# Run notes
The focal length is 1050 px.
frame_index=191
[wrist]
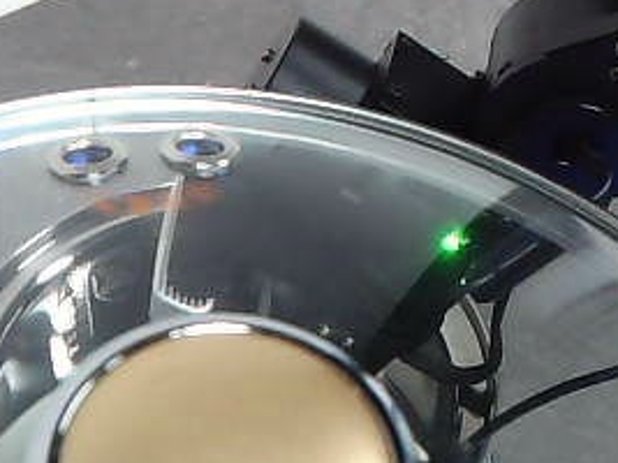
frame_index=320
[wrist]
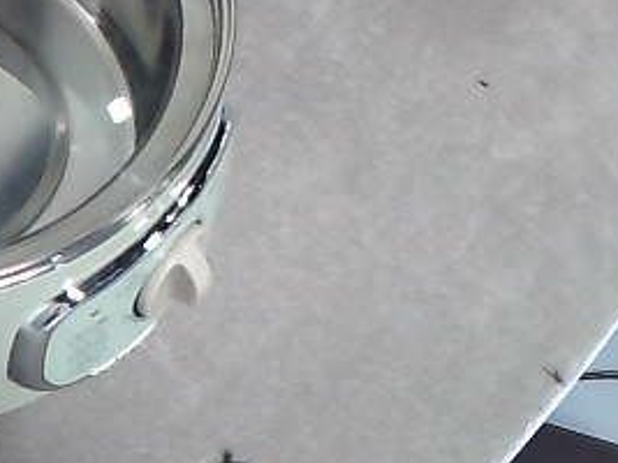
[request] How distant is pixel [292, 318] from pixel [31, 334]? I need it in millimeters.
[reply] about 163 mm
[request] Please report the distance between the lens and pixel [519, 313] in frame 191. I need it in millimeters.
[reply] about 220 mm
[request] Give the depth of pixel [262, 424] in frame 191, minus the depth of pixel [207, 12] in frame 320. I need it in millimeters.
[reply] -263 mm
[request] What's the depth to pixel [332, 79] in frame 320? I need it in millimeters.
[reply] about 543 mm
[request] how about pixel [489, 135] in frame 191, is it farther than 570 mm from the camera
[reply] nope
